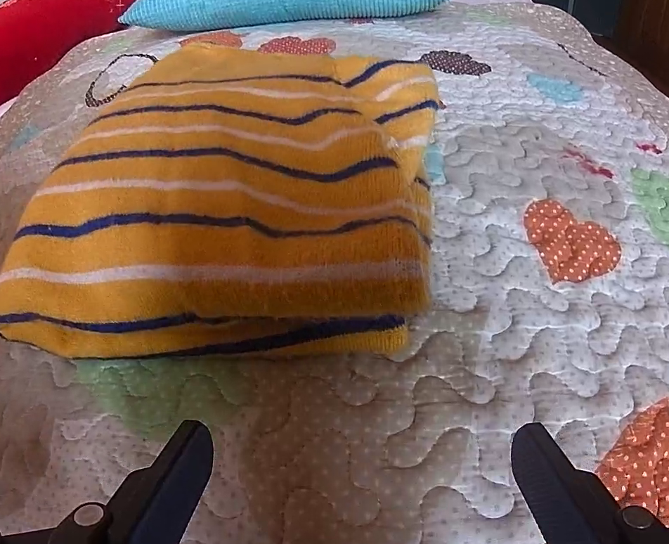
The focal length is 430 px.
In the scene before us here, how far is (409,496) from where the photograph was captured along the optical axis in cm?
12.9

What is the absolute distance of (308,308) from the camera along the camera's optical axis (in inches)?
4.97

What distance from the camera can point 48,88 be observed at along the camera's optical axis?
0.467m

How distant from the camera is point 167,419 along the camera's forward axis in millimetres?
155

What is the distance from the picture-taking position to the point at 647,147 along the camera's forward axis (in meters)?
0.267

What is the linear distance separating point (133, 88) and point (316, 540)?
0.266 meters

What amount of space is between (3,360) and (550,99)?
1.431 feet

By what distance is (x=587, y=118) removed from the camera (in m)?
0.297

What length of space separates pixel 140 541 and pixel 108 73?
0.556 m

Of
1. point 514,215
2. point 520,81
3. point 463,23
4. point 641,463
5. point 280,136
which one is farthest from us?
point 463,23

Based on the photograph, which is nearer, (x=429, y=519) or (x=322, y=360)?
(x=429, y=519)

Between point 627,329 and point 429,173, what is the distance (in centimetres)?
14.3

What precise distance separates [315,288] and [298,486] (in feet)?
0.229

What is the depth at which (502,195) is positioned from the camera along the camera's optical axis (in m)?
0.233

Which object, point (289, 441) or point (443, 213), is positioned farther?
point (443, 213)

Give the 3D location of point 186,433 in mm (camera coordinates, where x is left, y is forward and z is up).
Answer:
(39, 103, -41)

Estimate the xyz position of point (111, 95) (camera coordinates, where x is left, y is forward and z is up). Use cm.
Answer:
(25.8, 42.2, 20.7)

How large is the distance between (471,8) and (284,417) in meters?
0.645

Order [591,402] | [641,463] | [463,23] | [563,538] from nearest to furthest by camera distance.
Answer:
1. [563,538]
2. [641,463]
3. [591,402]
4. [463,23]

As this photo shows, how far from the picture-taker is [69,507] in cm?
12.8

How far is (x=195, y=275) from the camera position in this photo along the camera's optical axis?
5.24 inches

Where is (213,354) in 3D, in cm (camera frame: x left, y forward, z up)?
(5.0, 17.3, -3.4)

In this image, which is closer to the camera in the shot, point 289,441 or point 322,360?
point 289,441
